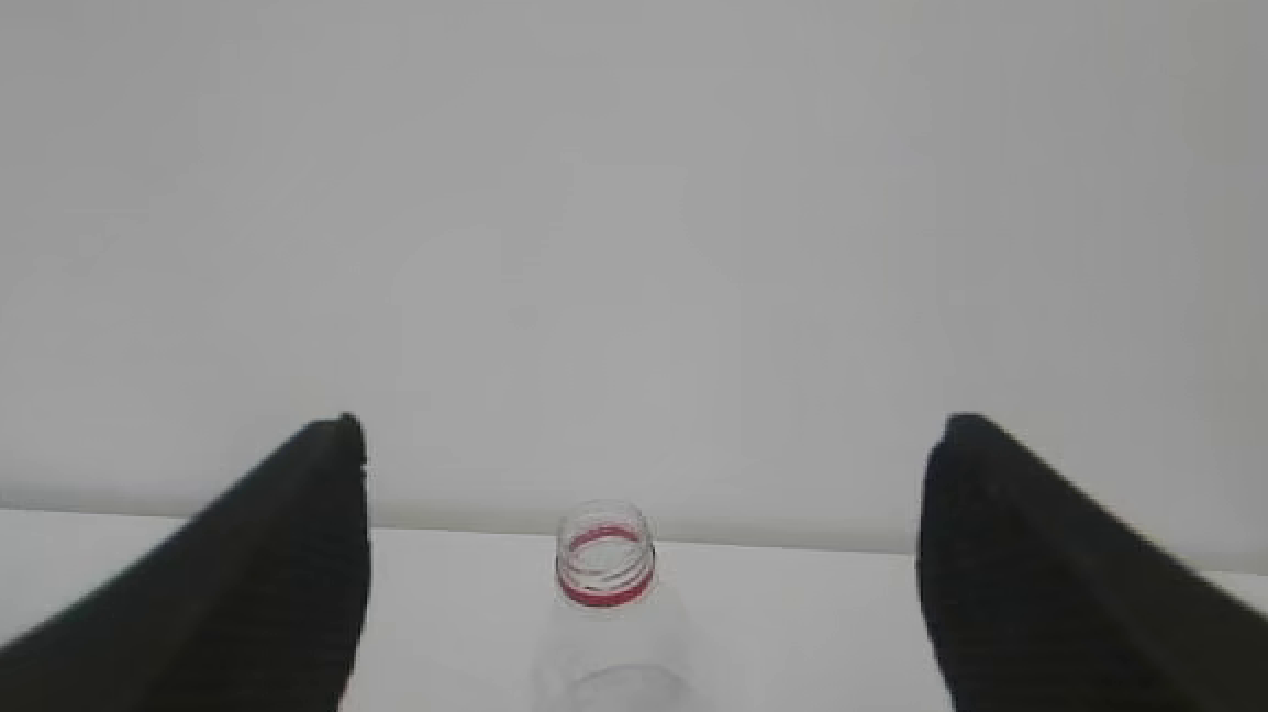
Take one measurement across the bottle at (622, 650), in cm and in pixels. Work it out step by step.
Actual size ≈ 4.9 cm
Opposite edges: (541, 650), (691, 650)
Size in pixels = 691 - 541 = 150 px
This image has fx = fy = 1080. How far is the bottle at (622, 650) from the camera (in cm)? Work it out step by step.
Depth = focal length · actual size / size in pixels = 1080 · 4.9 / 150 = 35.3 cm
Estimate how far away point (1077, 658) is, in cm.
8.3
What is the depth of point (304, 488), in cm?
9.8
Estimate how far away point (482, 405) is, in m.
0.610
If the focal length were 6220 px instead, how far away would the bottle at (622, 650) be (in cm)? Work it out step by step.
Depth = focal length · actual size / size in pixels = 6220 · 4.9 / 150 = 203.2 cm
